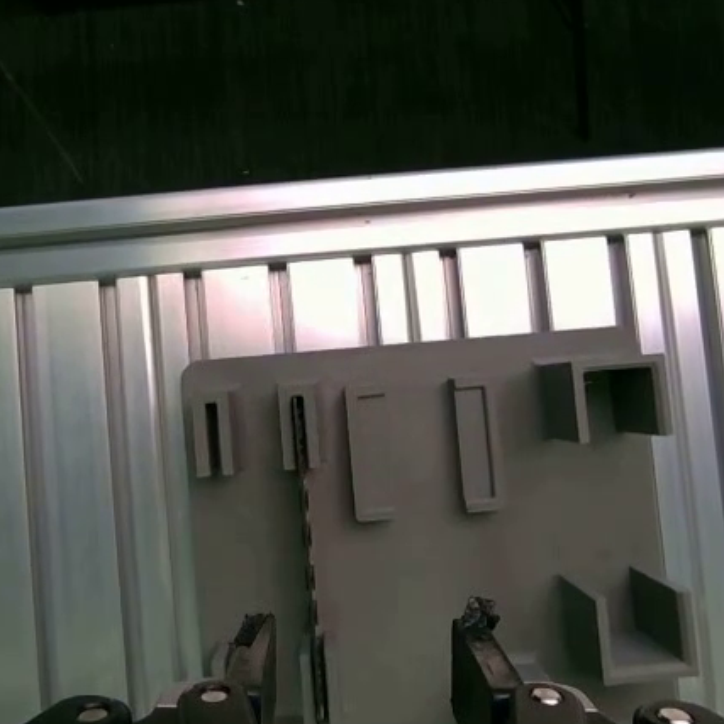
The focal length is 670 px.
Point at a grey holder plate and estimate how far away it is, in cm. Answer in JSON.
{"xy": [446, 494], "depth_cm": 29.8}
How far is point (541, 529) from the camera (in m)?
0.30
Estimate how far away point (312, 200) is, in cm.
31.0
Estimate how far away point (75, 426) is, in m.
0.30
